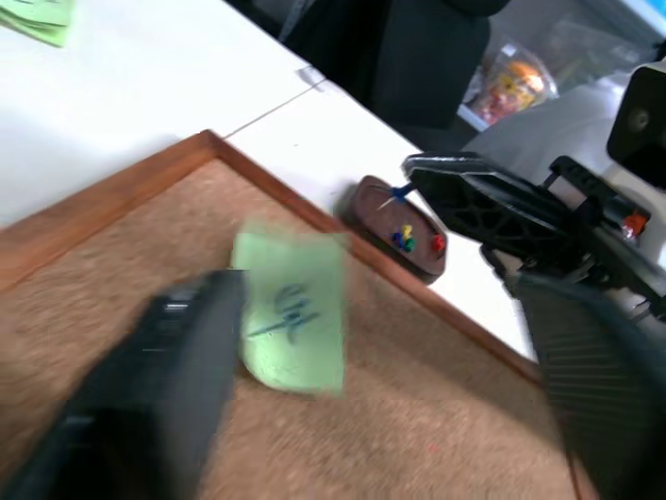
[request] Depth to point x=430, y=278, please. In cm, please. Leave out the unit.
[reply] 29.2
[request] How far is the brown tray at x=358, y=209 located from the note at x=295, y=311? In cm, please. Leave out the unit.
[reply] 12.5
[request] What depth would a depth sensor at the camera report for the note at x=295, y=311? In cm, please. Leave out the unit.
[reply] 18.7
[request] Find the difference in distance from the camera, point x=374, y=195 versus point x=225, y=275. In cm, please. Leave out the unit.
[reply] 23.7
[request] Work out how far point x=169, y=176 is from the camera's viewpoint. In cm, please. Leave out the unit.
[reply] 20.4
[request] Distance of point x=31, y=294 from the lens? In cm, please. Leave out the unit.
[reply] 13.1
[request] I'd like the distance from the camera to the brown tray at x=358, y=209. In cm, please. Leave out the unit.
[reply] 29.2
